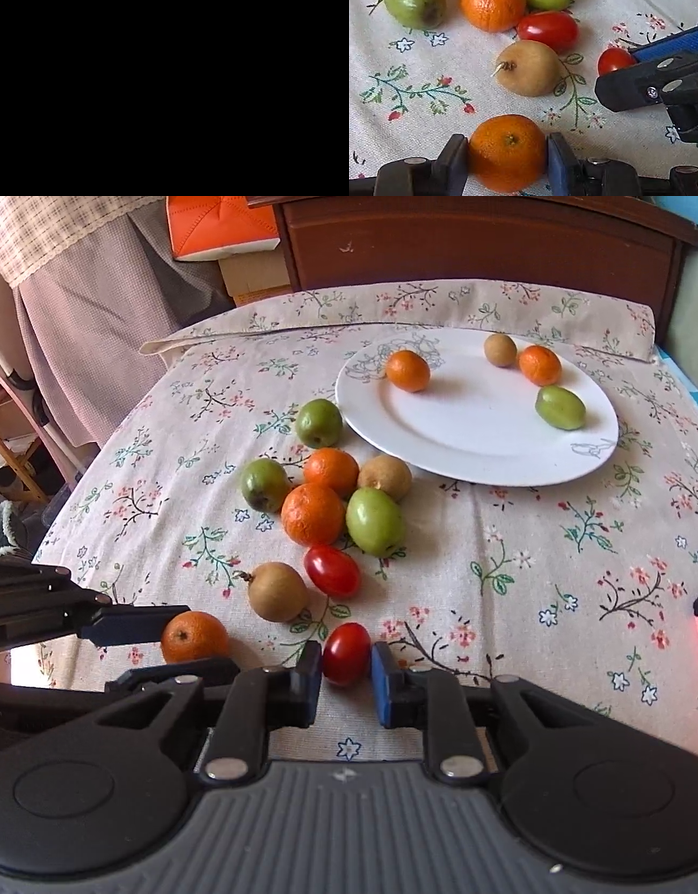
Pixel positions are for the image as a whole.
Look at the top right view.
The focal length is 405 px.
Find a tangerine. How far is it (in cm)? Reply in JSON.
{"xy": [507, 146], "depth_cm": 13.8}
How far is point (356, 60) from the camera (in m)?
0.20
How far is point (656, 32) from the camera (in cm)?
22.1
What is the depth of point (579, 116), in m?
0.19
